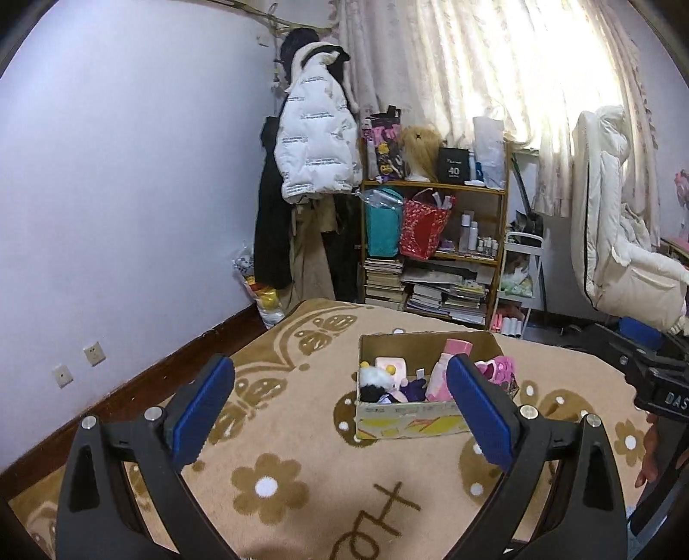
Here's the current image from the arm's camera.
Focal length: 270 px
Does the point at (277, 466) fall at a range of less than 0.2 m from the camera?
A. Yes
B. No
=> B
What's the front-to-back distance from the point at (375, 156) to the point at (259, 157), relative to the camera?
A. 0.115 m
B. 0.968 m
C. 0.476 m
D. 0.234 m
=> D
Next: the point at (420, 137) or the point at (478, 485), which is closer to the camera?
A. the point at (478, 485)
B. the point at (420, 137)
=> A
Could you tell me how far apart the point at (375, 156) and the point at (478, 485) really are?
A. 1.217 m
B. 2.190 m
=> A
What's the range from the camera to the point at (161, 275)?
A. 2.074 m
B. 0.489 m
C. 0.237 m
D. 1.007 m
=> D
Tell me how far into the scene the point at (131, 381) sits, measured from the camera.
A. 3.700 m
B. 0.882 m
C. 7.578 m
D. 1.807 m
=> B
Give an estimate of the distance between the point at (131, 381) and the point at (161, 275).
A. 0.533 m
B. 1.141 m
C. 2.444 m
=> A
